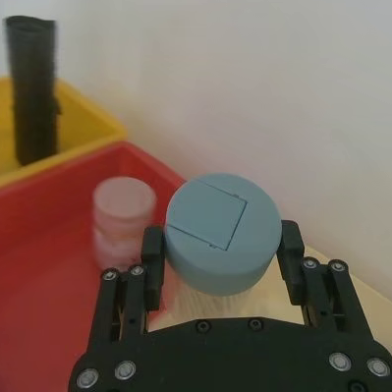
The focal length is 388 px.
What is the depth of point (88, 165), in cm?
36.8
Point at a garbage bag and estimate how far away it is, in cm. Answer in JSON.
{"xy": [30, 88], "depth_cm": 36.2}
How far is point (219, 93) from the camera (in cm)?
38.1
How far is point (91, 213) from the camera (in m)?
0.397
